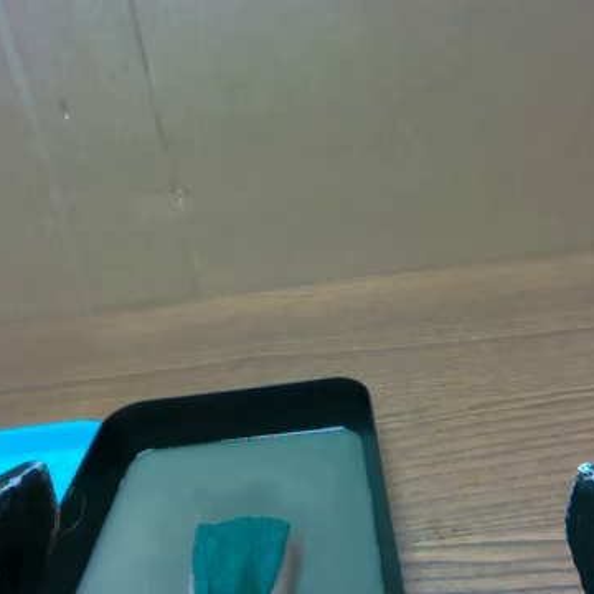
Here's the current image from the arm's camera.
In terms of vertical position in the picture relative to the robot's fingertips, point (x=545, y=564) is further down.
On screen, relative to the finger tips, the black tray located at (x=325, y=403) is higher.
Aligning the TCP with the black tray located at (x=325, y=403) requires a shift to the right.
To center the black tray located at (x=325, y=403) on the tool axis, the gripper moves 10 millimeters to the right and 156 millimeters down.
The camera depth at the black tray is 379 millimeters.
